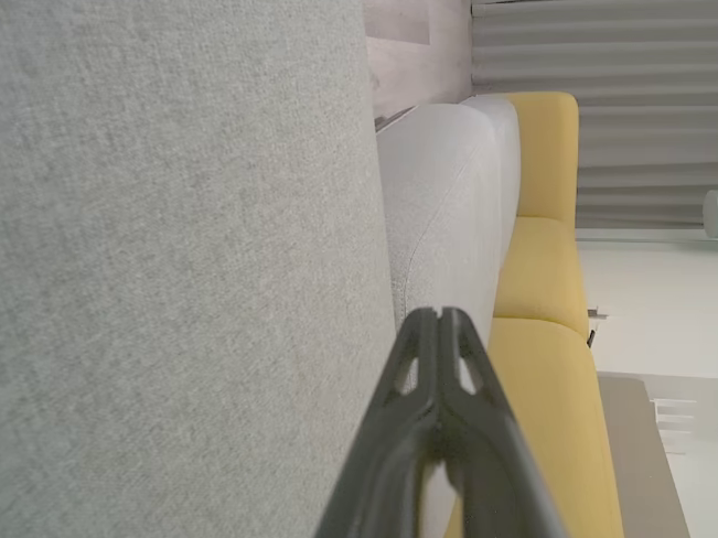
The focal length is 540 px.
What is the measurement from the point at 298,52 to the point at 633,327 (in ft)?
7.674

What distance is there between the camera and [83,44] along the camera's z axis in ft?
0.447

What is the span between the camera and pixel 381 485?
2.58 inches

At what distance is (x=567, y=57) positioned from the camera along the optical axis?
3.259 m

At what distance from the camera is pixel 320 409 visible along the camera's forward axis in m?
0.260

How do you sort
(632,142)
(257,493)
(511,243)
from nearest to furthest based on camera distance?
1. (257,493)
2. (511,243)
3. (632,142)

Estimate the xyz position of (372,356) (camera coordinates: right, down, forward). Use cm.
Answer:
(0.9, 5.7, 35.4)

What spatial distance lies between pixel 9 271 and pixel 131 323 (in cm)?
3.5

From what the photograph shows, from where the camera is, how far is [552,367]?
1.438 meters

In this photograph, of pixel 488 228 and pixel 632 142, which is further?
pixel 632 142

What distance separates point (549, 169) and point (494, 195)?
5.303 ft

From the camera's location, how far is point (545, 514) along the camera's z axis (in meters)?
0.059

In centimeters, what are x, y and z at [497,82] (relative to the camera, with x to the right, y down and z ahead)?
(89.9, -121.5, 342.1)

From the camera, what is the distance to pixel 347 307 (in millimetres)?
302

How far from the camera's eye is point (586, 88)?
3.278m

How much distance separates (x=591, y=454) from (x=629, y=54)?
2.915 metres

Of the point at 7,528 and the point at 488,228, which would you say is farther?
the point at 488,228

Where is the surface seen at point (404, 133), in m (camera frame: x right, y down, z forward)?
(0.096, -0.282, 1.125)

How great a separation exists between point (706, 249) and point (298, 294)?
349.3cm

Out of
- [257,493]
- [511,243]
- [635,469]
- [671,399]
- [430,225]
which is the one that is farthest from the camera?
[511,243]

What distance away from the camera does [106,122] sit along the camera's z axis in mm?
142

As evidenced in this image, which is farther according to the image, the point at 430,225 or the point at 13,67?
the point at 430,225

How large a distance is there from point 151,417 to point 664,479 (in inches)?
64.18
